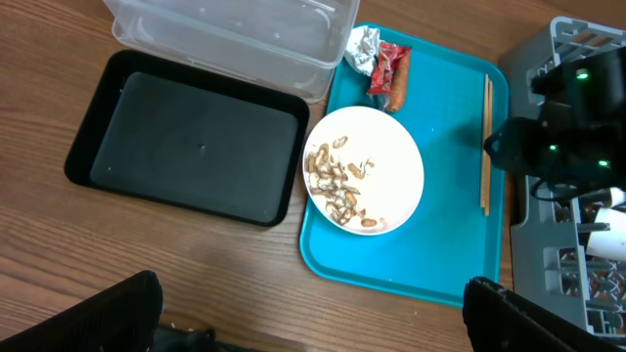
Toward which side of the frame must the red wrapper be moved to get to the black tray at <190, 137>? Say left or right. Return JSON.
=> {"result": "left"}
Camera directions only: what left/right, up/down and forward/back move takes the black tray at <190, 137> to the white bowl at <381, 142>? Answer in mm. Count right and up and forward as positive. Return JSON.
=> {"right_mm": 274, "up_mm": -3, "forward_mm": 35}
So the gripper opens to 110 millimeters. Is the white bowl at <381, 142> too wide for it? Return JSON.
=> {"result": true}
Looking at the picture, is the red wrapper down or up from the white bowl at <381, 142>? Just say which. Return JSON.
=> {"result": "up"}
